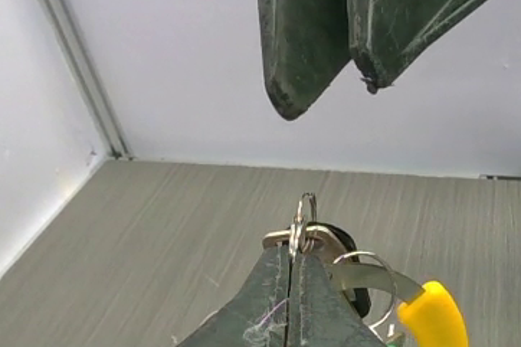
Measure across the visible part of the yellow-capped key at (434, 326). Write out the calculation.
Real size ≈ 1.6 cm
Endpoints: (417, 339), (458, 309)
Apparent size = sqrt((458 - 417)^2 + (339 - 309)^2) = 51 px
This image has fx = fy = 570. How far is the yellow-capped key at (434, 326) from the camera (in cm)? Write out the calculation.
Depth = focal length * real size / apparent size = 570 * 1.6 / 51 = 17.9 cm
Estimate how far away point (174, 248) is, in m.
0.768
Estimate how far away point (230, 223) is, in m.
0.788
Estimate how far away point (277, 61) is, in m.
0.155
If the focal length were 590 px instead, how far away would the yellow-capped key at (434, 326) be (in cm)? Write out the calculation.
Depth = focal length * real size / apparent size = 590 * 1.6 / 51 = 18.5 cm
